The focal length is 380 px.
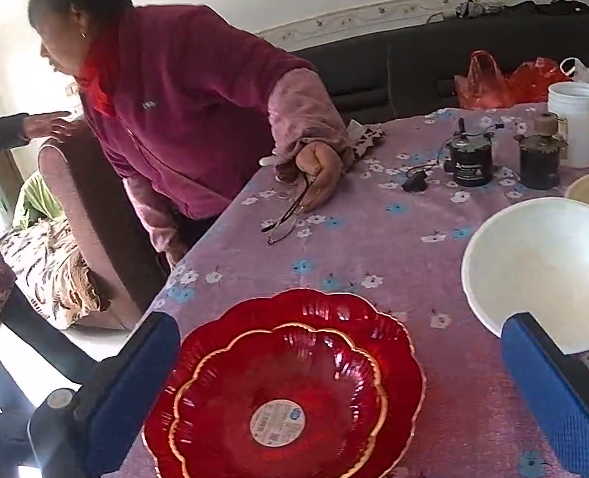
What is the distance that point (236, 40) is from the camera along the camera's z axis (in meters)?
0.63

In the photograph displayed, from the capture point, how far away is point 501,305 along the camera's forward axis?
0.26 m

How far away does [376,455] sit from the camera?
7.87 inches

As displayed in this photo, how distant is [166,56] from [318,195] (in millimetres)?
380

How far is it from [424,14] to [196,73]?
1294mm

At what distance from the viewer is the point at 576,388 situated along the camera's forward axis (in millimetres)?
64

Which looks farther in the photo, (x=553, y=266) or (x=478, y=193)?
(x=478, y=193)

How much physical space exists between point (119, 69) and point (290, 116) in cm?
35.6

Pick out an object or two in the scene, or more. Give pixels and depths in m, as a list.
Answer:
- magenta jacket (192, 107): 0.670 m

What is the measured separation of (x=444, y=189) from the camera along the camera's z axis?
0.48 metres

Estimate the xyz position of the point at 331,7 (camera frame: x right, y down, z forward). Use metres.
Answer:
(0.148, -1.054, 1.521)

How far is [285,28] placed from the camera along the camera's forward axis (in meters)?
1.63

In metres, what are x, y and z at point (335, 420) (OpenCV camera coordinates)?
(0.026, 0.134, 0.259)

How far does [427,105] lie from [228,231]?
111.8 centimetres

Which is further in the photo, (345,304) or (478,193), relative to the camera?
(478,193)

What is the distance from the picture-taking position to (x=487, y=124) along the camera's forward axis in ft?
1.91

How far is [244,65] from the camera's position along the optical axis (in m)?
0.64

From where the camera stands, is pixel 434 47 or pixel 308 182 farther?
pixel 434 47
